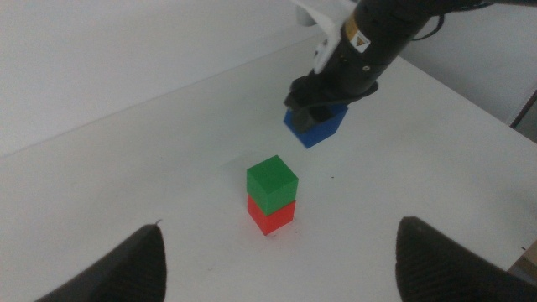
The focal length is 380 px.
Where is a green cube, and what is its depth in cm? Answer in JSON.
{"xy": [271, 179], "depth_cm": 48.8}
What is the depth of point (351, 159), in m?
0.639
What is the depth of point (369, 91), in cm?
39.0
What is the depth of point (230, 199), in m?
0.587
